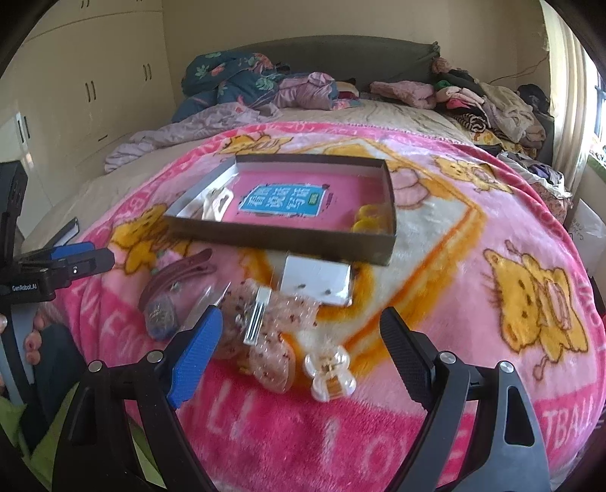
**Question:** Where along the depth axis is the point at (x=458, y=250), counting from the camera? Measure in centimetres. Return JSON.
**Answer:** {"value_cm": 24.4}

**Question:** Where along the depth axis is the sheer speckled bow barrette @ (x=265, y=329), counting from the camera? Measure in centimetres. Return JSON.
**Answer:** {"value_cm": 17.0}

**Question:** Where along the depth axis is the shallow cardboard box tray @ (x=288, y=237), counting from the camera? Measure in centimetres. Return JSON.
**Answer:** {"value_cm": 25.0}

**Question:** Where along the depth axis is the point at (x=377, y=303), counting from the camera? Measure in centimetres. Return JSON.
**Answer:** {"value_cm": 21.3}

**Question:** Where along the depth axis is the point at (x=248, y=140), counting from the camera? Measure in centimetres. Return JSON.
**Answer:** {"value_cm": 64.3}

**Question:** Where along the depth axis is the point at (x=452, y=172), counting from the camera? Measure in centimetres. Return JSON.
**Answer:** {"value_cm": 43.0}

